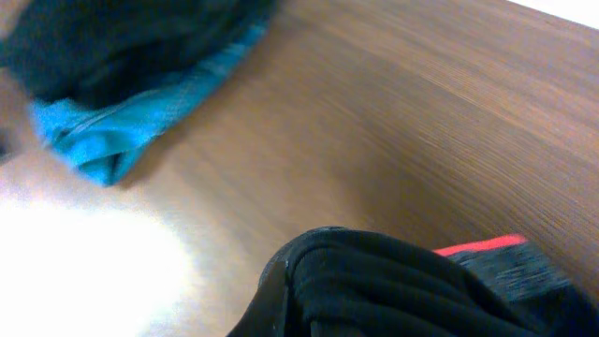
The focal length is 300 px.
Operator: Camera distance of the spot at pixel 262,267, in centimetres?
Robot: Approx. 30.4 centimetres
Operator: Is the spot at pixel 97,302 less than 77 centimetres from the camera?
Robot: Yes
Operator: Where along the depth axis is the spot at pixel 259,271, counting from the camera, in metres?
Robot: Approx. 0.303 metres
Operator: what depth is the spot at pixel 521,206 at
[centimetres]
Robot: Approx. 26.7 centimetres
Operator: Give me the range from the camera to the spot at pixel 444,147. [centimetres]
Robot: Approx. 30.8 centimetres
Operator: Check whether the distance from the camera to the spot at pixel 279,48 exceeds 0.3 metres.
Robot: Yes
